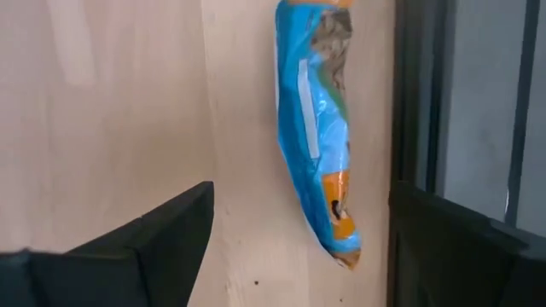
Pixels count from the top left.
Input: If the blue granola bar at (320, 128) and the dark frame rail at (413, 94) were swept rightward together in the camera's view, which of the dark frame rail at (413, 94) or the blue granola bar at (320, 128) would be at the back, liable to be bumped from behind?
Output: The blue granola bar.
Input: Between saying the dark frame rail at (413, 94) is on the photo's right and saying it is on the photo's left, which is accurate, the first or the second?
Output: The first.
